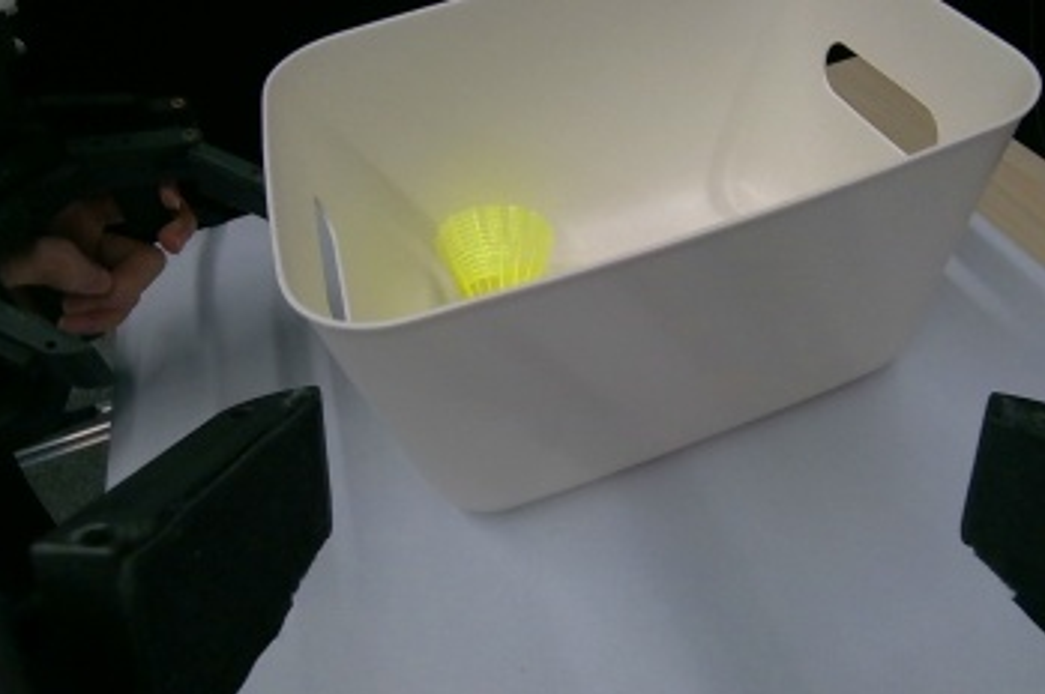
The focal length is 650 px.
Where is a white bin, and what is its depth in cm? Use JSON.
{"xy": [648, 118], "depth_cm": 36.4}
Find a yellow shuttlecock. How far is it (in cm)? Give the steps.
Location: (495, 240)
Edges: (445, 259), (552, 232)
Apparent span = sqrt((552 - 445)^2 + (259 - 232)^2) = 110 px
True span: about 6.0 cm
Distance from the camera = focal length * true span / apparent span = 650 * 6.0 / 110 = 35.5 cm
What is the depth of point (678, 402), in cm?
26.3
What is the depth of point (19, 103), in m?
0.25
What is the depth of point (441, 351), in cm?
19.0
